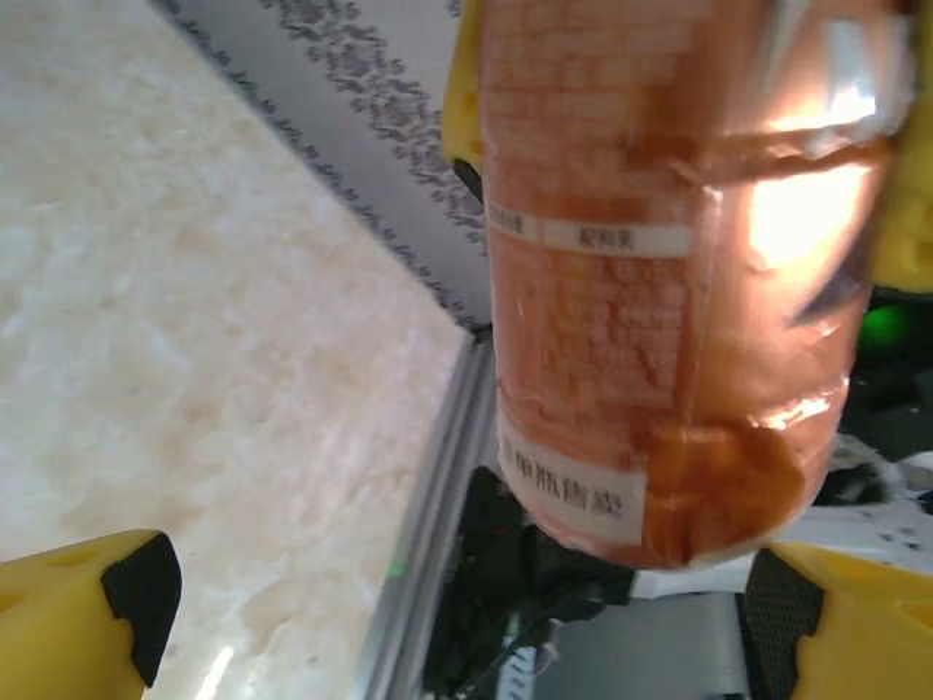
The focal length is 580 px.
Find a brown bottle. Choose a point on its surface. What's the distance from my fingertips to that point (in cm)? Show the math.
Where the fingertips would meet: at (461, 564), depth ≈ 9.4 cm
Brown bottle: at (685, 161), depth ≈ 5.9 cm
Ahead = object depth − fingertip depth = 5.9 − 9.4 = -3.5 cm
Right of the fingertips ≈ 2.3 cm
Down from the fingertips ≈ -5.4 cm
Straight-line distance = √(ahead² + right² + down²) = √((-3.5)² + 2.3² + (-5.4)²) = 6.8 cm
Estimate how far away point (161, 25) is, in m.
0.467
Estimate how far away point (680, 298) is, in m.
0.065
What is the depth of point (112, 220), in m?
0.365
